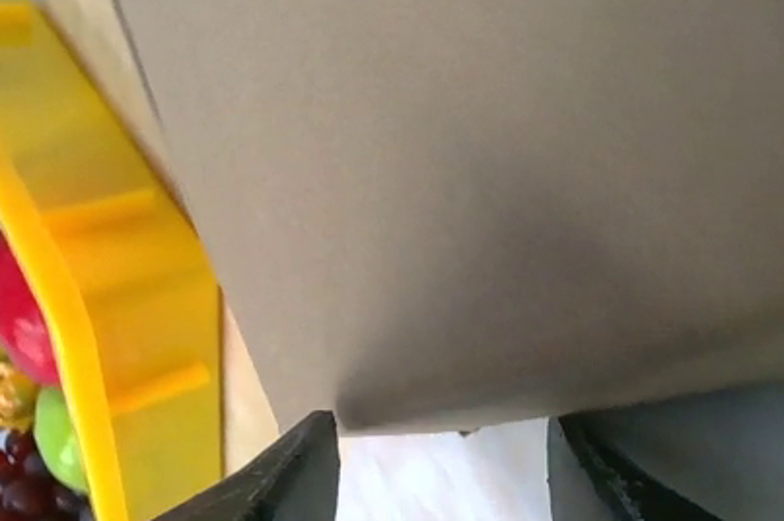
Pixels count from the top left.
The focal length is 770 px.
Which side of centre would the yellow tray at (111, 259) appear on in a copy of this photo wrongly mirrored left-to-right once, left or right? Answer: right
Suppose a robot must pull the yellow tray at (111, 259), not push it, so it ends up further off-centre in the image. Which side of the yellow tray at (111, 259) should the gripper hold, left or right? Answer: left
